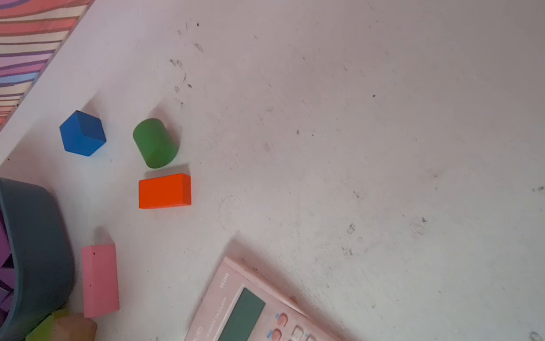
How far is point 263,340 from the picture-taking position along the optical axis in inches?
7.96

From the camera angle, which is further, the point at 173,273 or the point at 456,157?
the point at 173,273

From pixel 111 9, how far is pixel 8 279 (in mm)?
308

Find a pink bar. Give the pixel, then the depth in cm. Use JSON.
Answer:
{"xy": [99, 280], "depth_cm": 25.1}

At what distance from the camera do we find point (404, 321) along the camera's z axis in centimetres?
19.3

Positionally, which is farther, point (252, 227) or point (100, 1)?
point (100, 1)

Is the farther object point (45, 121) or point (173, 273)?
point (45, 121)

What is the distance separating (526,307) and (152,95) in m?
0.313

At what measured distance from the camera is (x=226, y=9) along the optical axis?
273mm

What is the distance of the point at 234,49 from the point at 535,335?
26.5 cm

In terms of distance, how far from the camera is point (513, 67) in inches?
7.81

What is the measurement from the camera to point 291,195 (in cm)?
22.8

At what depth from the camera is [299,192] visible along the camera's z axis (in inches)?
8.91

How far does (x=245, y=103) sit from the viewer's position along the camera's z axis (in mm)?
252

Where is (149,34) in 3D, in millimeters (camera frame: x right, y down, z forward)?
(-130, -132, 302)

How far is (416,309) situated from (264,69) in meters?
0.194

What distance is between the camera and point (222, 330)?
0.211 metres

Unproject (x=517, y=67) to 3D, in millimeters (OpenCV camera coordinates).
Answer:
(138, -54, 198)
